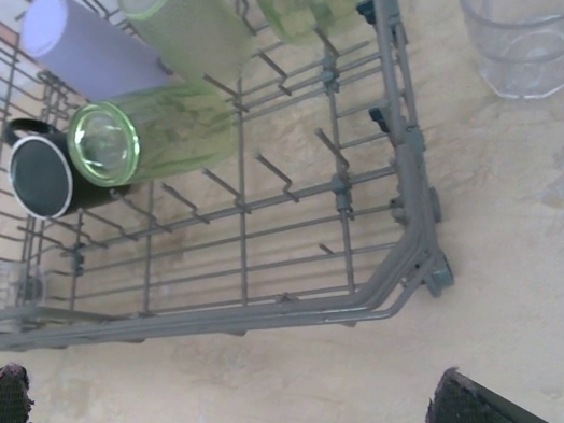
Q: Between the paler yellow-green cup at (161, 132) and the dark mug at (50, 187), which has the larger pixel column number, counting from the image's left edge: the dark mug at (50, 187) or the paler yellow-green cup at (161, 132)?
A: the paler yellow-green cup
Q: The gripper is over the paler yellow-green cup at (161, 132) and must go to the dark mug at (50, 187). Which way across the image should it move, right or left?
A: left
